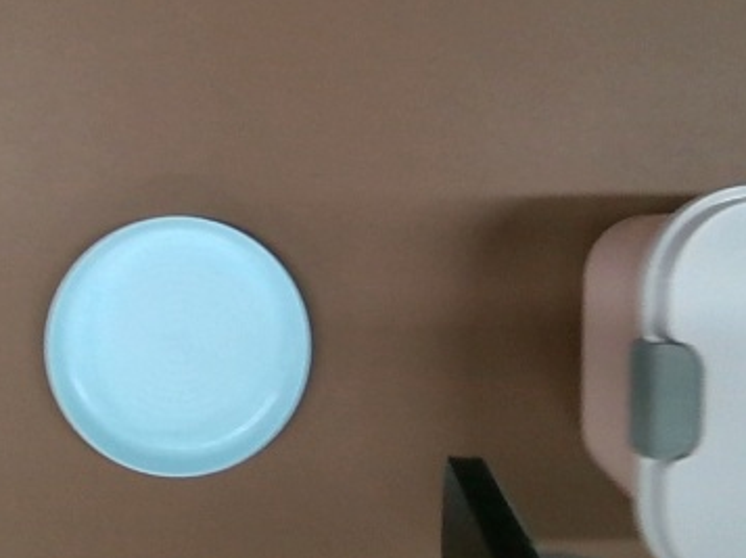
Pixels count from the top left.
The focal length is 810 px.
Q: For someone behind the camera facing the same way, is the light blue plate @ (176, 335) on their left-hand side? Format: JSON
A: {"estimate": "yes"}
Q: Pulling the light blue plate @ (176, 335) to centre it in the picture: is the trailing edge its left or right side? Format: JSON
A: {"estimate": "left"}
